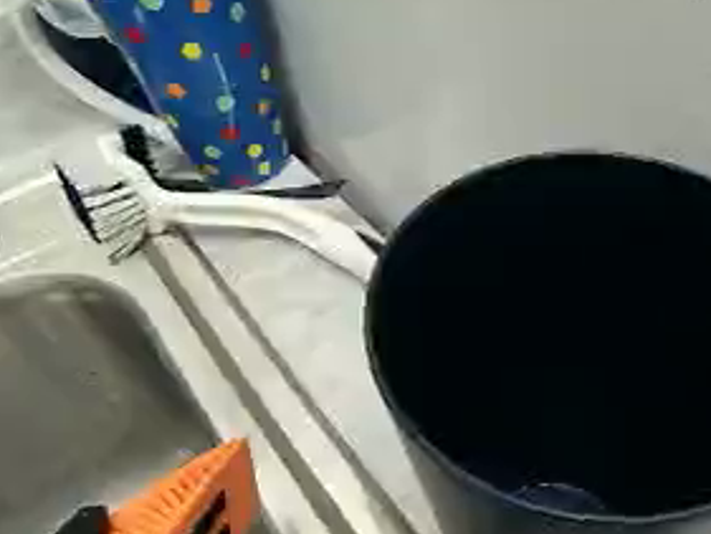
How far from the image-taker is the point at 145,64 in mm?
364

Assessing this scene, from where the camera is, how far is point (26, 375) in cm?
42.6

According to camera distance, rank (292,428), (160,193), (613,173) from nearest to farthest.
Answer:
(613,173) < (292,428) < (160,193)

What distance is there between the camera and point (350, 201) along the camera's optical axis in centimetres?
41.5

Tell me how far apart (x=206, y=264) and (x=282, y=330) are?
7.6cm

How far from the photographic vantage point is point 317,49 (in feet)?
1.143

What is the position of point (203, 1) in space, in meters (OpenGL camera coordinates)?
(-0.073, 0.133, -0.339)

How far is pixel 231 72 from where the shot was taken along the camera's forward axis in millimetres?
371

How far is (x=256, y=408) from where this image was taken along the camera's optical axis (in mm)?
308

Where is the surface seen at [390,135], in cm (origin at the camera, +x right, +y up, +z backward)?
(1.9, 6.6, -31.4)

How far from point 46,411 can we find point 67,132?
0.655 feet

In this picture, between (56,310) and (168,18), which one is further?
(56,310)

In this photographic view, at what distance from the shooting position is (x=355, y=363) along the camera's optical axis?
12.17 inches

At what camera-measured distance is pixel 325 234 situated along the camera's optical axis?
1.145ft

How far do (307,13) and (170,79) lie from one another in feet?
0.280

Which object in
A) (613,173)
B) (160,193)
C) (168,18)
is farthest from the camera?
(160,193)

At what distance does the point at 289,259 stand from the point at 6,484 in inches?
10.26

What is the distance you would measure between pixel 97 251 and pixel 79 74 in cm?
10.7

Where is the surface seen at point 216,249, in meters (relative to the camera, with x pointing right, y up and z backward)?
(-0.079, 0.009, -0.386)

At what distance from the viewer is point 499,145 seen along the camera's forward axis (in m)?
0.228

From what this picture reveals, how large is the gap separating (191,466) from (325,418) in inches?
5.17

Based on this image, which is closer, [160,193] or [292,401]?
[292,401]

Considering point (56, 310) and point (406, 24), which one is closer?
point (406, 24)
